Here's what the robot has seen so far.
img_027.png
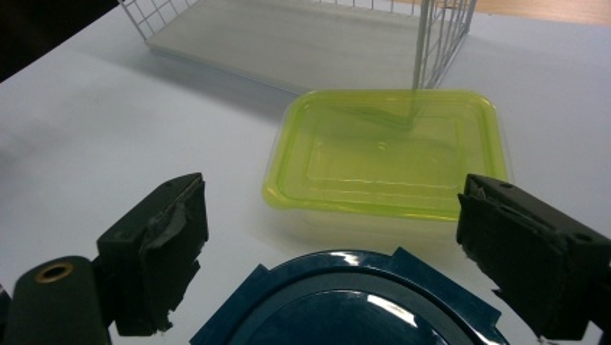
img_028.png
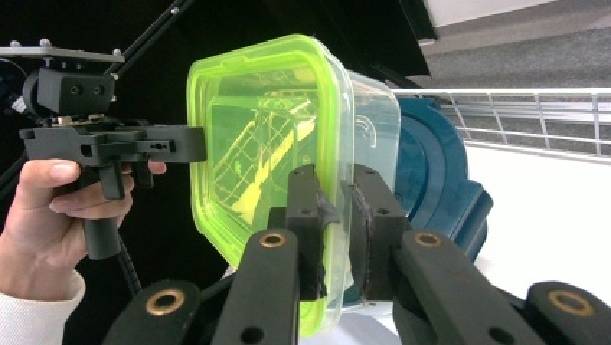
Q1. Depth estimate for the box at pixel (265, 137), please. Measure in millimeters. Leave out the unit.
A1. 189

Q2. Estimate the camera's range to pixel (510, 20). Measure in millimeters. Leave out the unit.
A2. 1532

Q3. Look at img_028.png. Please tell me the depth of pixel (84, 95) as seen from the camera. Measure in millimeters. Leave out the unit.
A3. 239

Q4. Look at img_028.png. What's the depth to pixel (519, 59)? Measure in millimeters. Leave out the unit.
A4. 1373

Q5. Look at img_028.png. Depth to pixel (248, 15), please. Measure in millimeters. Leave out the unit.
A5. 1218

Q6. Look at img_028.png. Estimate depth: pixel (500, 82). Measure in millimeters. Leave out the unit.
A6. 1368

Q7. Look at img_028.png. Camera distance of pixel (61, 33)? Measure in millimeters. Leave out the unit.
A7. 905

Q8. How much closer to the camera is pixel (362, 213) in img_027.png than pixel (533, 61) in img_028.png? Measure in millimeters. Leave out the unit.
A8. 1131

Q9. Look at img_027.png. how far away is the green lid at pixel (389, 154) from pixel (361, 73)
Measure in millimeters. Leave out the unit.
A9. 135

